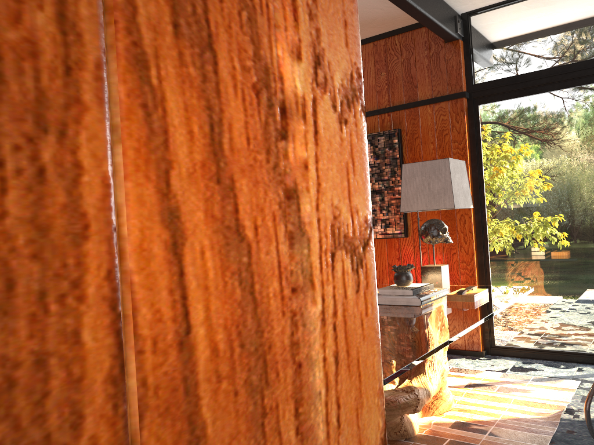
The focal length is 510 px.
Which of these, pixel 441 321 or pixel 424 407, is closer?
pixel 441 321

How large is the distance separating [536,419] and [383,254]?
6.19 ft

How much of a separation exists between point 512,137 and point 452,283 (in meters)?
1.16

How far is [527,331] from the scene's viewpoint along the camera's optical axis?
3692 mm

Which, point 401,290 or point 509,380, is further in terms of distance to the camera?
point 509,380

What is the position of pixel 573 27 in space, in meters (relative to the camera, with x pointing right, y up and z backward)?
(1.86, 1.31, -3.46)

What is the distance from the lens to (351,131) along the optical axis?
253 mm

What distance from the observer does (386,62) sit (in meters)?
4.19

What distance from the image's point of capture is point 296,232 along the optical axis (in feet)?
0.69

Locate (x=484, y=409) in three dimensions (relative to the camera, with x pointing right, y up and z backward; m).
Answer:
(1.01, -1.01, -2.76)

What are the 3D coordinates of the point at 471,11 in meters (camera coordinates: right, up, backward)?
(1.30, 1.58, -3.84)

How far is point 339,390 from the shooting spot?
230 mm

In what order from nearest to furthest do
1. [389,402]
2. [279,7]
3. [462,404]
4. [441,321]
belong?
1. [279,7]
2. [441,321]
3. [389,402]
4. [462,404]

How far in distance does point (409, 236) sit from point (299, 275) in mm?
4009

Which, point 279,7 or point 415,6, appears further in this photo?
point 415,6

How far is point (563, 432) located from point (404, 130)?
96.5 inches

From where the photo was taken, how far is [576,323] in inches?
138

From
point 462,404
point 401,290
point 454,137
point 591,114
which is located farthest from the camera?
point 454,137

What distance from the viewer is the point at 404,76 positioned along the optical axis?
13.5 feet

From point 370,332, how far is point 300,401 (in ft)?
0.21

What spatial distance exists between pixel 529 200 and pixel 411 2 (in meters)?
1.61

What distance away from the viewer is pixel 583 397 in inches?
113

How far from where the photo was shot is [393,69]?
4.16 metres
